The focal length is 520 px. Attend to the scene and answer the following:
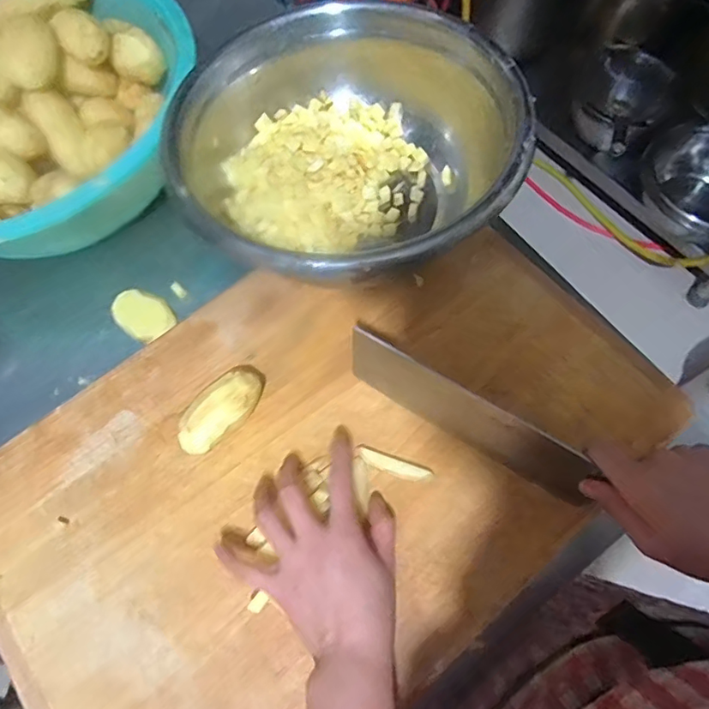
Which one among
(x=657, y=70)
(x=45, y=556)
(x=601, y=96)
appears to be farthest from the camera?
(x=601, y=96)

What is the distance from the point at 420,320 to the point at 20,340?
42.2 centimetres

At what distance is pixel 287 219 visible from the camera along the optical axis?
534mm

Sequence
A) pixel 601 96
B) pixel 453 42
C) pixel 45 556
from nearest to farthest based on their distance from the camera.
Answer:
pixel 45 556 → pixel 453 42 → pixel 601 96

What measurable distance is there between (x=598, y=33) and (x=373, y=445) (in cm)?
144.7

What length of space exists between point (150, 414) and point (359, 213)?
0.947 feet

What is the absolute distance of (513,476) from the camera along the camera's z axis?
1.467 ft

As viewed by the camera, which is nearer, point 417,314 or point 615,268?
point 417,314

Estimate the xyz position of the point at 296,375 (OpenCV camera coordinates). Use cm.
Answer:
(-5.6, 2.0, 50.1)

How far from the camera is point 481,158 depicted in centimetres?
53.1

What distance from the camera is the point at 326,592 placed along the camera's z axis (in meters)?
0.369

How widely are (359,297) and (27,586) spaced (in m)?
0.379

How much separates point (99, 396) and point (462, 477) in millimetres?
343

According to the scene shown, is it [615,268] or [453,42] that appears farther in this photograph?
[615,268]

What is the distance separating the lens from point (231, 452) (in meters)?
0.470

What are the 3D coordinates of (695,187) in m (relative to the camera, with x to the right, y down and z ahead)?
(0.876, -0.429, 1.327)

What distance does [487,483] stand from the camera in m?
0.448

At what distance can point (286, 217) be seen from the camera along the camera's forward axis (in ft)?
1.751

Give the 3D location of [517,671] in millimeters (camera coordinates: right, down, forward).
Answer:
(122, 237, 393)

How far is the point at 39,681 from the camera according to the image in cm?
40.9

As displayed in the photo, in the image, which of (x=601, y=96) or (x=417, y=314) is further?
(x=601, y=96)

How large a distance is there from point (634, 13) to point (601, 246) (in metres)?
0.590

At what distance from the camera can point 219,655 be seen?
41.2 cm
